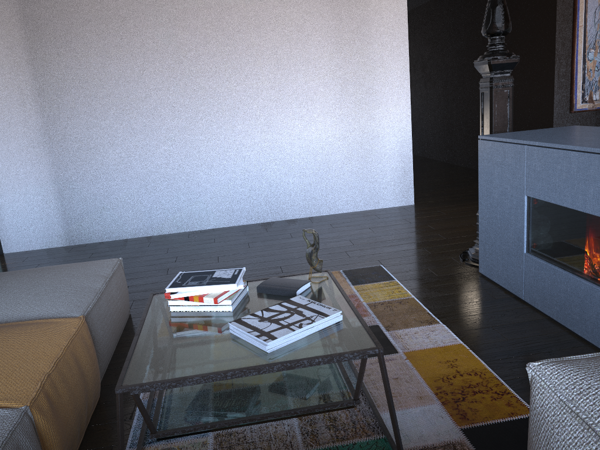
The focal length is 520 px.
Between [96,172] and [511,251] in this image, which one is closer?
[511,251]

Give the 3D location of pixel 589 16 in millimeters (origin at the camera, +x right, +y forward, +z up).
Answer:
(2817, 5052, 2064)

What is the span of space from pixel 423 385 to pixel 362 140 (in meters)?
3.36

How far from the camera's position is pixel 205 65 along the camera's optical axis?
468 centimetres

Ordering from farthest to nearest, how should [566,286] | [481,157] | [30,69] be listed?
1. [30,69]
2. [481,157]
3. [566,286]

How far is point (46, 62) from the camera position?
4.48 meters

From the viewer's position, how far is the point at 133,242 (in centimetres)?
474

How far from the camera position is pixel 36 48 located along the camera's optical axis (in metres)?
4.44

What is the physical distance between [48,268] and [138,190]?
2.18m

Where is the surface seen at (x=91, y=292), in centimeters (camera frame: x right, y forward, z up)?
(-96, 240, -30)

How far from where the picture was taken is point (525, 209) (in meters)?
2.59

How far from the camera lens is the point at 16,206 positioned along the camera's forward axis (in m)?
4.71

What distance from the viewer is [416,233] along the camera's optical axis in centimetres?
420

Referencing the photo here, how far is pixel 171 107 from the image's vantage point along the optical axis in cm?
472

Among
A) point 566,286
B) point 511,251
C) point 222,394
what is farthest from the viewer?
point 511,251

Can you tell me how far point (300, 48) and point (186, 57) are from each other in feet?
3.40

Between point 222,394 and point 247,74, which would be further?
point 247,74

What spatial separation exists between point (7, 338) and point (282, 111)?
11.4ft

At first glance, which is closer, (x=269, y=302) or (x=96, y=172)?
(x=269, y=302)

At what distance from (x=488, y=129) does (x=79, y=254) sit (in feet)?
11.3

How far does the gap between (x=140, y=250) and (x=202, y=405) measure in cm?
299

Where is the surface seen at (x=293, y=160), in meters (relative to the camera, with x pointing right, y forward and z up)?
(-0.06, 4.99, 0.65)

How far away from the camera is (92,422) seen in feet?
6.55
